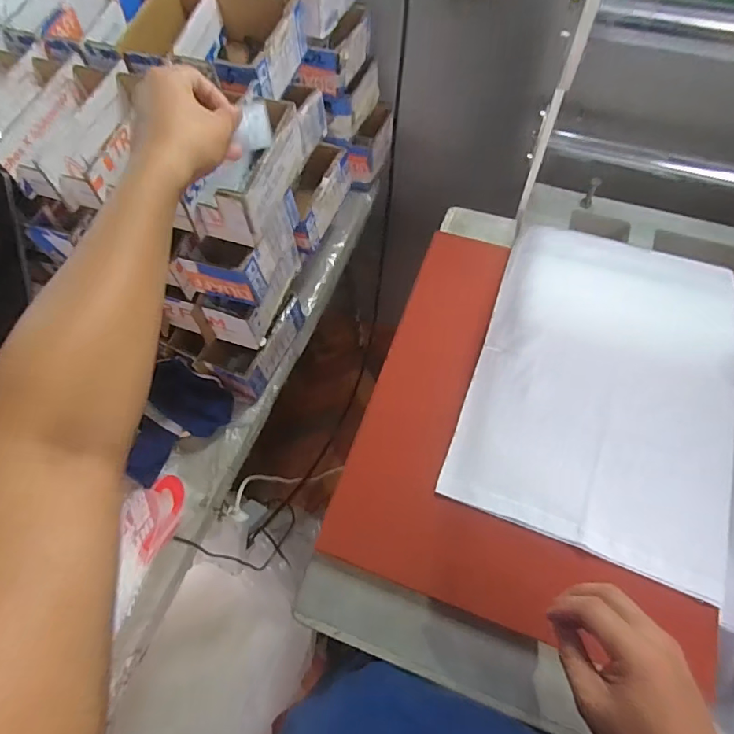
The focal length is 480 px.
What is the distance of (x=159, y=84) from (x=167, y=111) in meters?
0.033

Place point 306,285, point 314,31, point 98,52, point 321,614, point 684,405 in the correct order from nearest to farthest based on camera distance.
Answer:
point 321,614 → point 684,405 → point 98,52 → point 314,31 → point 306,285

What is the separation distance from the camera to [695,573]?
478 millimetres

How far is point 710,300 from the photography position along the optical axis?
629mm

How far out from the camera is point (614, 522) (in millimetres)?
506

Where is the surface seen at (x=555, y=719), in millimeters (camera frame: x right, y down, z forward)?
(177, 332, 443)

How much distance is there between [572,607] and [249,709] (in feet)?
2.323

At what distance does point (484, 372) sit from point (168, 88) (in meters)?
0.428

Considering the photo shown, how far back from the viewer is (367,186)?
907 millimetres

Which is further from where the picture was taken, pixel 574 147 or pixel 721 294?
pixel 574 147

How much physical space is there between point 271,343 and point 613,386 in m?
0.459

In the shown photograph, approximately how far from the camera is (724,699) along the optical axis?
1.831ft

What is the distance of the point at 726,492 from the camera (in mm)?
515

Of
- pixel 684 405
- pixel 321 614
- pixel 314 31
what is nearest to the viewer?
pixel 321 614

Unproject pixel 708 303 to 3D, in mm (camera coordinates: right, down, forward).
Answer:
(446, -83, 627)

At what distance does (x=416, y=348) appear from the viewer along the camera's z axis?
0.594m

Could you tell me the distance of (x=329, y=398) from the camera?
1792 millimetres

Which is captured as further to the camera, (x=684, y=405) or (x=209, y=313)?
(x=209, y=313)

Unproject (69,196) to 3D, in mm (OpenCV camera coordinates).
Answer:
(-356, -204, 571)

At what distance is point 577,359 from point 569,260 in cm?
15.4

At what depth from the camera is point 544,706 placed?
44.9cm

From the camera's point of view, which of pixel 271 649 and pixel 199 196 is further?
pixel 271 649

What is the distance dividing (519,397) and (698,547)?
0.233m
